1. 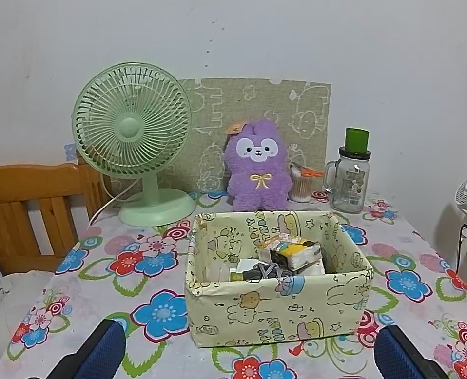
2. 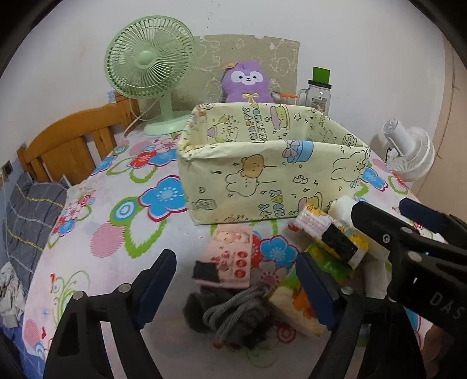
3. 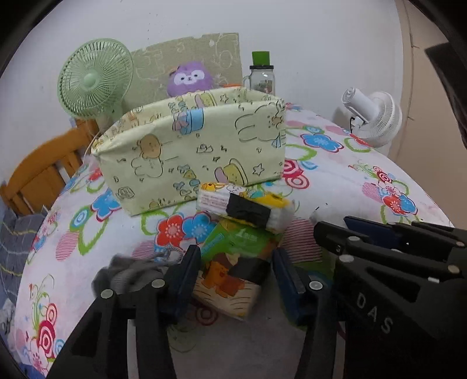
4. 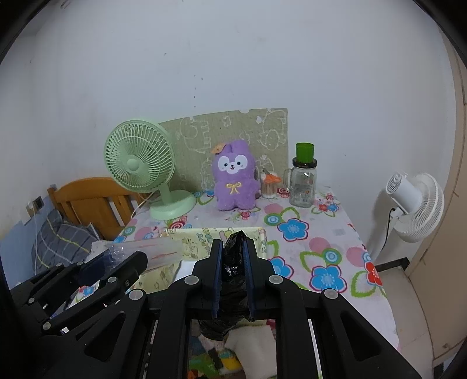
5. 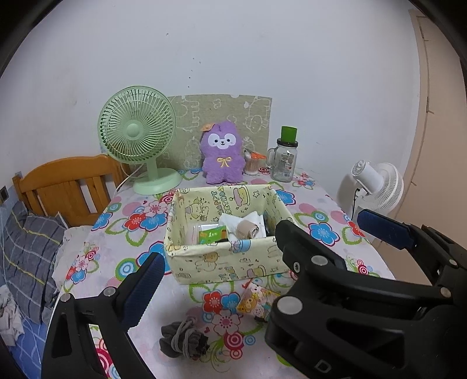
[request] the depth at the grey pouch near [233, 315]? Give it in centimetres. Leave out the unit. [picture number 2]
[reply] 10.0
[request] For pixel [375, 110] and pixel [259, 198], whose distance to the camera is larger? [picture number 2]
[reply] pixel [375, 110]
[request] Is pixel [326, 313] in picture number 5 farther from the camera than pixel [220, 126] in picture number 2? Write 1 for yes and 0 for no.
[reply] 0
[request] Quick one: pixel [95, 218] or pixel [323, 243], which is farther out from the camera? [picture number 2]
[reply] pixel [95, 218]
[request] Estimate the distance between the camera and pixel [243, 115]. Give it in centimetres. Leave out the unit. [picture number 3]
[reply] 14.9
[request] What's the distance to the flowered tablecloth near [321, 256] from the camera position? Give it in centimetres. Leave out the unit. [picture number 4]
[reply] 35.2
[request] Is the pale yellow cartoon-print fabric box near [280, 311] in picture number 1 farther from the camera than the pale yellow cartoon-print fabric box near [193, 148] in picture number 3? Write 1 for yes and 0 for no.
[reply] 1
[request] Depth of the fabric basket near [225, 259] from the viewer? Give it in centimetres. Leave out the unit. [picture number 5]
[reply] 24.4
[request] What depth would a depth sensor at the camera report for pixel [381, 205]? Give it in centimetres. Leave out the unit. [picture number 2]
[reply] 22.3
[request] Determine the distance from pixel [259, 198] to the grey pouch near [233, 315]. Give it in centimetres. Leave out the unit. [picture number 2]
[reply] 11.1
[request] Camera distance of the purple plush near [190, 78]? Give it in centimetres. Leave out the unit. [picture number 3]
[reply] 41.8
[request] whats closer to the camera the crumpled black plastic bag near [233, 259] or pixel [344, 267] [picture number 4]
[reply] crumpled black plastic bag near [233, 259]
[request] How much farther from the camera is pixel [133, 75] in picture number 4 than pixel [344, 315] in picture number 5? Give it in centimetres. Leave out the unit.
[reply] 44.1
